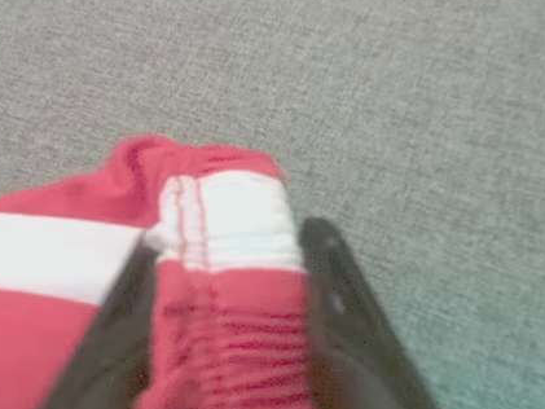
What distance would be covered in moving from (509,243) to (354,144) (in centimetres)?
3.9

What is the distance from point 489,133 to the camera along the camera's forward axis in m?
0.14

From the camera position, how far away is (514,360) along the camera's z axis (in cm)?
11.8

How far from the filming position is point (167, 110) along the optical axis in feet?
0.52

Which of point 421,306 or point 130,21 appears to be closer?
point 421,306

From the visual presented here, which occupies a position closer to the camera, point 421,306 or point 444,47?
point 421,306

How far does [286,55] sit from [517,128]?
5.9cm

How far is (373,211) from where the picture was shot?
0.14 meters

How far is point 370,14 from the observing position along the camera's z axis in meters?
0.17

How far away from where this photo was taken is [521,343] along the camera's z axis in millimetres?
119

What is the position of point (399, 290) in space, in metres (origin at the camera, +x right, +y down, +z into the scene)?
(0.024, 0.017, 0.127)

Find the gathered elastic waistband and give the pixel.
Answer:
[229, 396]

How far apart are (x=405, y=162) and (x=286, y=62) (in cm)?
4.3

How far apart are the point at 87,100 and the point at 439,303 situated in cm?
10.0

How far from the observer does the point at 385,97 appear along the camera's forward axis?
0.505 feet

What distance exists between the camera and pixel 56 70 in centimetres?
17.1

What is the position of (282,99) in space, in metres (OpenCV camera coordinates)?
(0.002, -0.026, 0.156)
